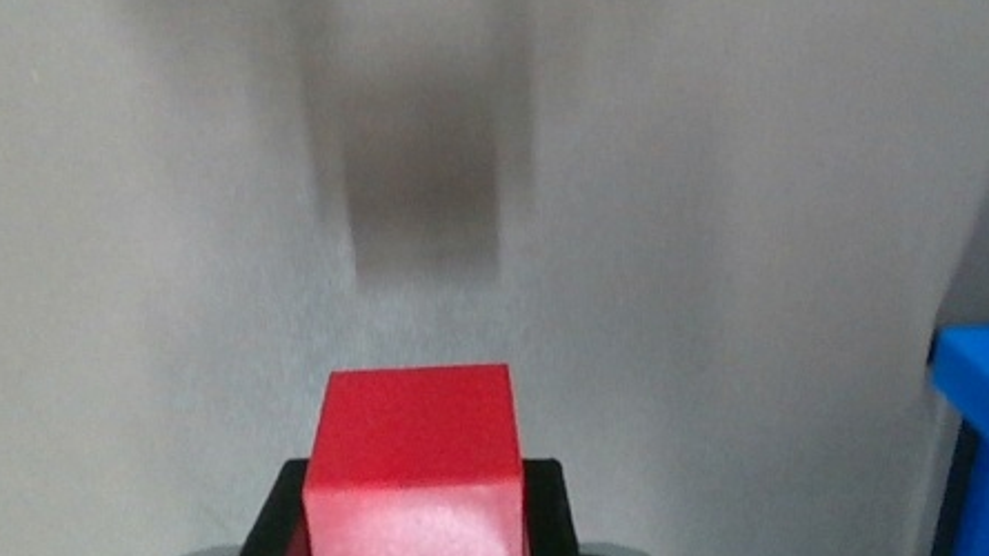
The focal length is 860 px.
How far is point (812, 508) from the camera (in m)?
0.250
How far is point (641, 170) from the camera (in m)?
0.207
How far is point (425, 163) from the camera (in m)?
0.201
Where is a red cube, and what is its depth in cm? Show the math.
Position in the image: (416, 501)
Edges: (303, 516), (522, 502)
Apparent size = √((522 − 303)² + (516 − 502)²) = 219 px
Real size ≈ 3.5 cm
Distance = focal length × real size / apparent size = 860 × 3.5 / 219 = 13.7 cm
